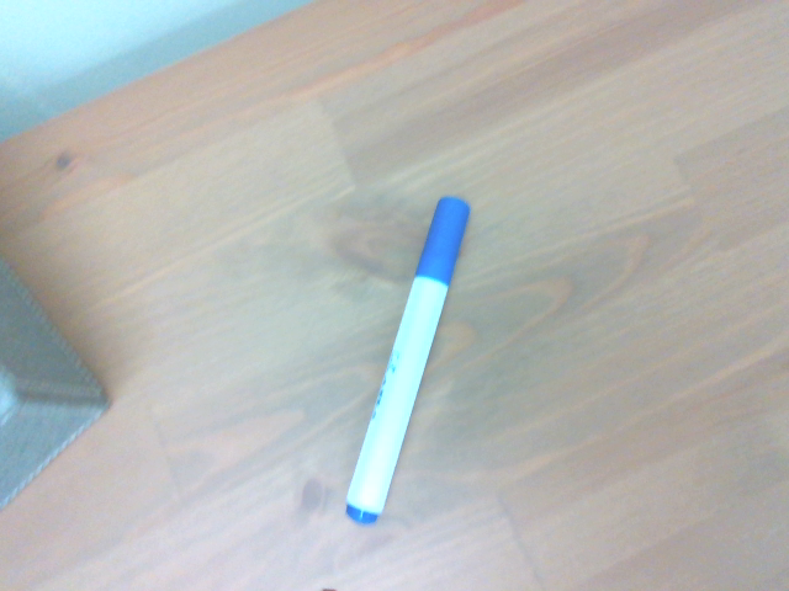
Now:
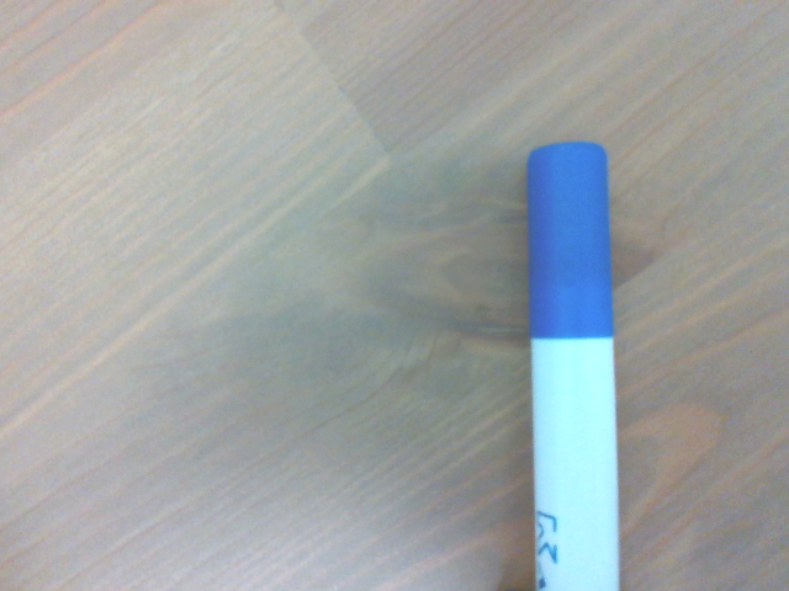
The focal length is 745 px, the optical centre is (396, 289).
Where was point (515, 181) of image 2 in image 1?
[410, 209]
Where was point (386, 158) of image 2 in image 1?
[354, 187]
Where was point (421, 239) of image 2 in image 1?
[361, 226]
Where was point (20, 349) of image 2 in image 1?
[171, 238]
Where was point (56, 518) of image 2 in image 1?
[168, 317]
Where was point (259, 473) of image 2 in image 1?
[263, 316]
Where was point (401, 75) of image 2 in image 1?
[370, 152]
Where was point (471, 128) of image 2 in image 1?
[395, 182]
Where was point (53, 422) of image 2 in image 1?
[178, 273]
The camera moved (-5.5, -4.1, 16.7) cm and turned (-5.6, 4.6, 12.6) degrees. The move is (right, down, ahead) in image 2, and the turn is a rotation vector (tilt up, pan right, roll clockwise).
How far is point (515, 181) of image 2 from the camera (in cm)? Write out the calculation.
Same point in image 1: (410, 209)
Lens distortion: small
Corrected for the turn = (410, 209) rotated by (5.6, -4.6, -12.6) degrees = (324, 140)
Disparity in x = 324 - 515 = -191 px
Pixels from centre = 324 - 396 = -72 px
Depth = (focal length * move right - pixels from centre * move ahead) / disparity = (745 * (-5.5) - (-72) * 16.7) / (-191) = (-4097.5 - (-1202.4)) / (-191) = -2895.1 / (-191) = 15.2 cm
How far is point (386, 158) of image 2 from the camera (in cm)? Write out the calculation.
Same point in image 1: (354, 187)
Lens distortion: small
Corrected for the turn = (354, 187) rotated by (5.6, -4.6, -12.6) degrees = (263, 130)
Disparity in x = 263 - 386 = -123 px
Pixels from centre = 263 - 396 = -133 px
Depth = (focal length * move right - pixels from centre * move ahead) / disparity = (745 * (-5.5) - (-133) * 16.7) / (-123) = (-4097.5 - (-2221.1)) / (-123) = -1876.4 / (-123) = 15.3 cm
